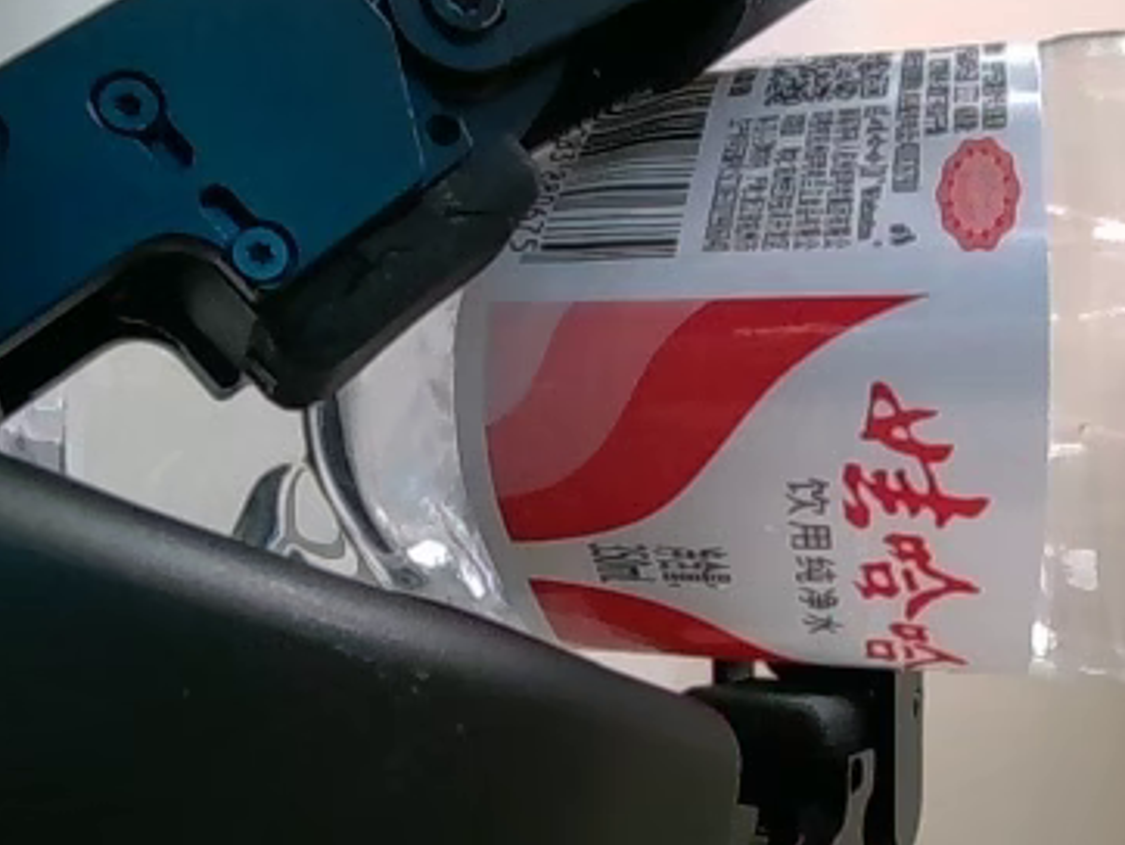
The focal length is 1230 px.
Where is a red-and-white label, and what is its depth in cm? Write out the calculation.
Position in the image: (750, 346)
Endpoints: (461, 357), (1045, 357)
Size in pixels = 1045 − 461 = 584 px
Real size ≈ 4.8 cm
Depth = focal length × real size / size in pixels = 1230 × 4.8 / 584 = 10.1 cm
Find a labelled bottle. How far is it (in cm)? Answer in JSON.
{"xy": [999, 355], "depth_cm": 9.1}
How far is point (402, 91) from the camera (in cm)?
8.2
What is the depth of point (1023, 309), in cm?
9.1
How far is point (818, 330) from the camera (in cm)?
9.5
